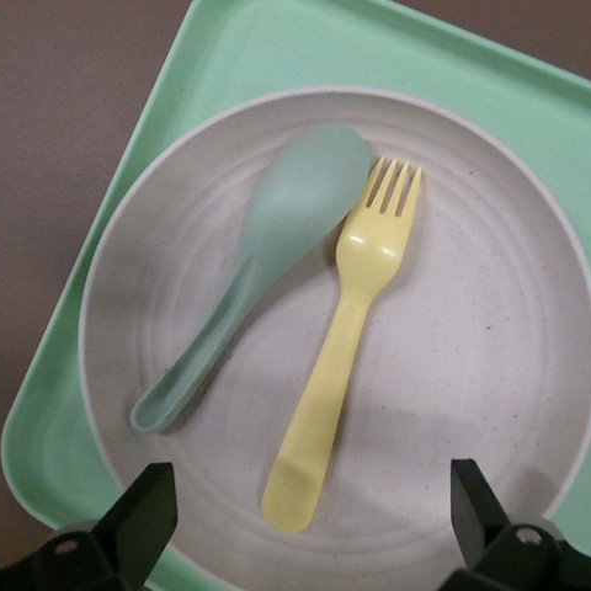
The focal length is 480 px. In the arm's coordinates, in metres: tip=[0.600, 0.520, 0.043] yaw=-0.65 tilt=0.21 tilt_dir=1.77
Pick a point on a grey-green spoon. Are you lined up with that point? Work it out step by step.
Grey-green spoon: at (262, 265)
Where the gripper would land: (329, 445)
Offset right in the image ≈ -0.022 m
Offset up in the image ≈ 0.072 m
Image right, in the arm's axes = (cos(yaw), sin(yaw)) = (cos(-0.65), sin(-0.65)) = (0.796, -0.605)
Image up, in the arm's axes = (-sin(yaw), cos(yaw)) = (0.605, 0.796)
Move = offset right × image right + offset up × image up = -0.022 × (0.796, -0.605) + 0.072 × (0.605, 0.796) = (0.026, 0.071) m
Target = tip + move = (0.600, 0.520) + (0.026, 0.071) = (0.626, 0.591) m
Distance to move = √(0.026² + 0.071²) = 0.076 m
Lined up (within 0.02 m)? 0.076 ≥ 0.02, so no
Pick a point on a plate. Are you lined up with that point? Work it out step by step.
Plate: at (502, 357)
Where the gripper would land: (329, 445)
Offset right in the image ≈ 0.070 m
Offset up in the image ≈ 0.035 m
Image right, in the arm's axes = (cos(yaw), sin(yaw)) = (cos(-0.65), sin(-0.65)) = (0.796, -0.605)
Image up, in the arm's axes = (-sin(yaw), cos(yaw)) = (0.605, 0.796)
Move = offset right × image right + offset up × image up = 0.070 × (0.796, -0.605) + 0.035 × (0.605, 0.796) = (0.077, -0.014) m
Target = tip + move = (0.600, 0.520) + (0.077, -0.014) = (0.677, 0.506) m
Distance to move = √(0.077² + (-0.014)²) = 0.078 m
Lined up (within 0.02 m)? 0.078 ≥ 0.02, so no
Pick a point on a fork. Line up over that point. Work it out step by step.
Fork: at (340, 342)
Where the gripper would land: (329, 445)
Offset right in the image ≈ 0.005 m
Offset up in the image ≈ 0.041 m
Image right, in the arm's axes = (cos(yaw), sin(yaw)) = (cos(-0.65), sin(-0.65)) = (0.796, -0.605)
Image up, in the arm's axes = (-sin(yaw), cos(yaw)) = (0.605, 0.796)
Move = offset right × image right + offset up × image up = 0.005 × (0.796, -0.605) + 0.041 × (0.605, 0.796) = (0.029, 0.030) m
Target = tip + move = (0.600, 0.520) + (0.029, 0.030) = (0.629, 0.550) m
Distance to move = √(0.029² + 0.030²) = 0.042 m
Lined up before the move (within 0.02 m)? 0.042 ≥ 0.02, so no
